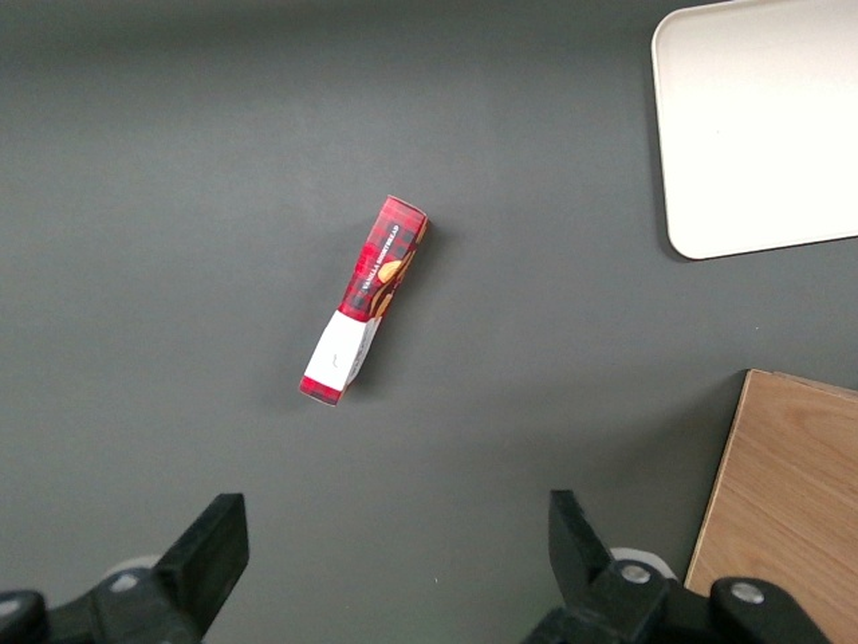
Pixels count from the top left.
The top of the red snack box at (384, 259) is 0.097 m above the work surface.
